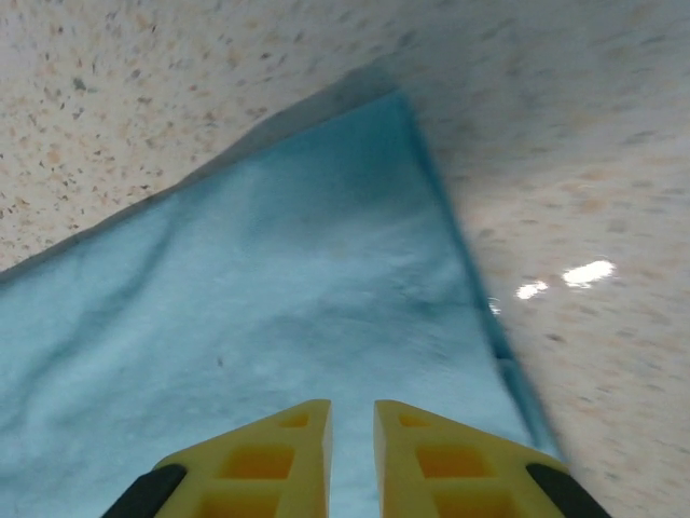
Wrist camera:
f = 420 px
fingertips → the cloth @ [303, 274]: 60 millimeters.
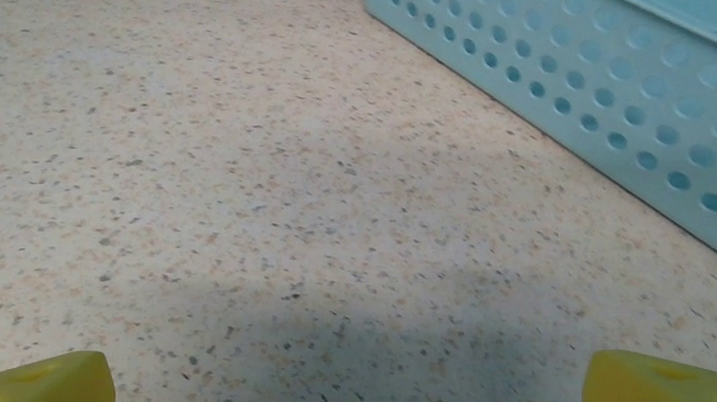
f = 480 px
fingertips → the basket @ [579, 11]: 185 millimeters.
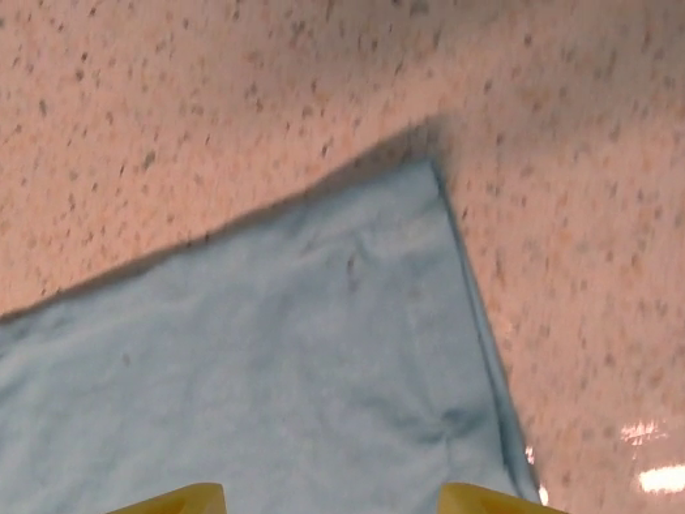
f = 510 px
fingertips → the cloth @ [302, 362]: 95 millimeters.
